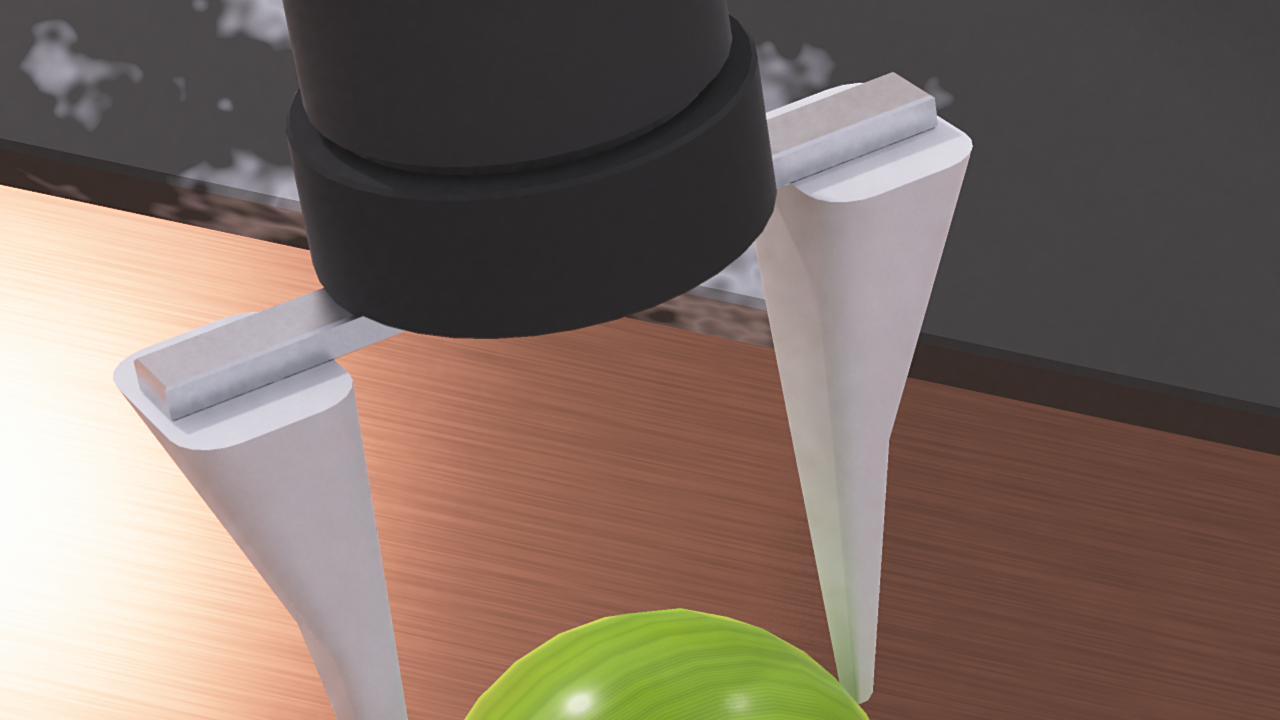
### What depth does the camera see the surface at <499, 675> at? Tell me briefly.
About 169.9 cm from the camera.

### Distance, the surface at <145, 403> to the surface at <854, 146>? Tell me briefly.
Roughly 12.1 cm in a straight line.

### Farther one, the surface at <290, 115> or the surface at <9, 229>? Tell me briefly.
Looks like the surface at <9, 229>.

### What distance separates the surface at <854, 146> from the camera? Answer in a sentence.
It's roughly 70.7 cm from the lens.

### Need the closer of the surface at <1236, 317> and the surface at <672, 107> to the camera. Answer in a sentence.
The surface at <672, 107> is closer to the camera.

